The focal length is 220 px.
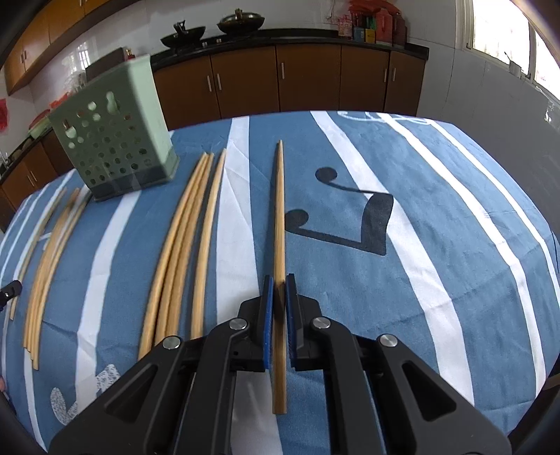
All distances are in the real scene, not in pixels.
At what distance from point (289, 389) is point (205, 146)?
0.283m

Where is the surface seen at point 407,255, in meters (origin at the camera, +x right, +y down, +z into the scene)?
(0.097, 0.022, 0.143)

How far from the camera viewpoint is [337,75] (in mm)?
1109

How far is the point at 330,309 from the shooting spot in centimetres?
12.3

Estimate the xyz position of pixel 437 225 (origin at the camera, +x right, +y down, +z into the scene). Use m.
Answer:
(0.144, -0.002, 0.160)

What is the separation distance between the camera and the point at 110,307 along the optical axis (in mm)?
123

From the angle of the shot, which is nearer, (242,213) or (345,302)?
(345,302)

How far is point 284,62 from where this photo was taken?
3.332ft

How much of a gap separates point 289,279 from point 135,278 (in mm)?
123

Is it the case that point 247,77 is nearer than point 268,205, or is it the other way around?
point 268,205

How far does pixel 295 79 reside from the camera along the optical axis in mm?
1110

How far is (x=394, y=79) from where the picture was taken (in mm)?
1131

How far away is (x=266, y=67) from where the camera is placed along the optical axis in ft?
3.353

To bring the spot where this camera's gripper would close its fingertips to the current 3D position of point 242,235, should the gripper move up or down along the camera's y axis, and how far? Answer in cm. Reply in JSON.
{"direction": "up", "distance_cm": 3.0}

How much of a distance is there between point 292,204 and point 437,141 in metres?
0.304

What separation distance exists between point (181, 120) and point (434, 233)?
143.3 cm

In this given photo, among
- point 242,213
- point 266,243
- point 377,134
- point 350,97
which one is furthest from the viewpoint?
point 350,97

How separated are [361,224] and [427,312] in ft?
0.286

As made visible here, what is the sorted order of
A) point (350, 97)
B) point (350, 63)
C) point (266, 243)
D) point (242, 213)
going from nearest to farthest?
point (266, 243)
point (242, 213)
point (350, 63)
point (350, 97)

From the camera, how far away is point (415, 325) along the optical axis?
0.108 m

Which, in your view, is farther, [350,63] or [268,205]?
[350,63]

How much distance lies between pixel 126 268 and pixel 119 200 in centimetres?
11.3

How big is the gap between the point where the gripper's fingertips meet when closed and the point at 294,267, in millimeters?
20

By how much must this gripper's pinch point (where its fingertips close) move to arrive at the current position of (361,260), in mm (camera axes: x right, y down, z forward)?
(57, -13, 15)

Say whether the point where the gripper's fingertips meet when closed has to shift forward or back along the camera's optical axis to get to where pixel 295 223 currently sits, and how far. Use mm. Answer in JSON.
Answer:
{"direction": "forward", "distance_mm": 41}

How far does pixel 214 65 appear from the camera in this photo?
3.105 ft

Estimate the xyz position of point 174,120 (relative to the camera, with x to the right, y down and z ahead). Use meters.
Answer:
(-0.675, -0.679, 1.142)
